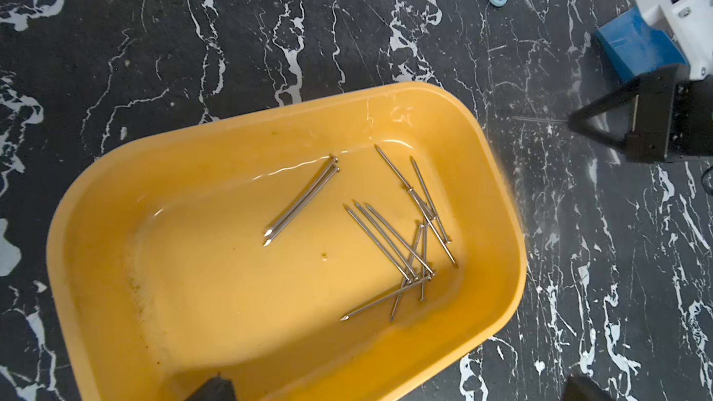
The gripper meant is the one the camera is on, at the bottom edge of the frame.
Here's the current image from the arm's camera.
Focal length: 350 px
- By how much, and which way, is the nails at (410,286) off to the side of the gripper, in centimetres?
- 0.7 centimeters right
- fingers to the storage box at (216,283) how far
In centimetres, please.
- 17.1 centimeters
- how far till the fingertips are even with the nails at (410,286)
In centimetres, please.
- 14.4 centimeters
